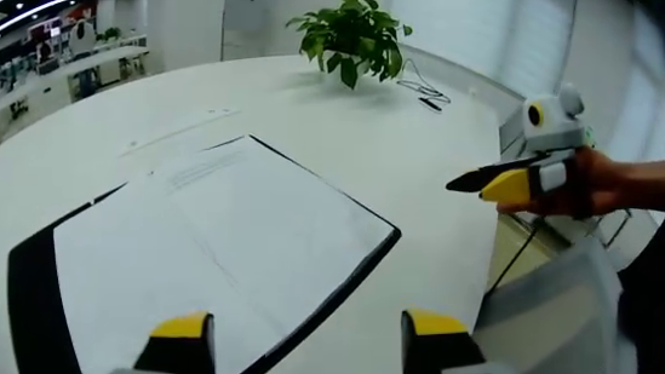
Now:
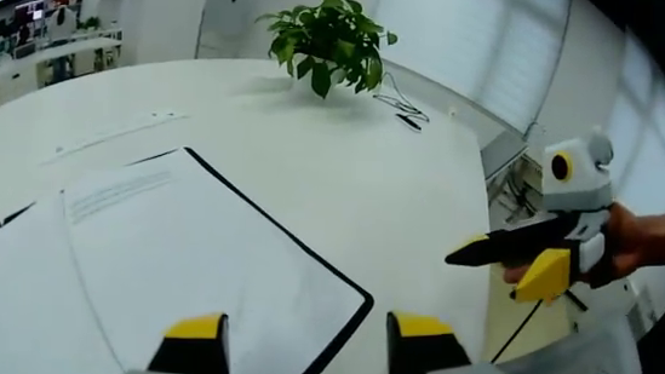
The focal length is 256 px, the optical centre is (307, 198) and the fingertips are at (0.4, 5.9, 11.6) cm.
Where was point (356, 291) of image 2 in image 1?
[388, 224]
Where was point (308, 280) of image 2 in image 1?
[355, 217]
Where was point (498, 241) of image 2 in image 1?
[487, 173]
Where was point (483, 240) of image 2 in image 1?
[475, 171]
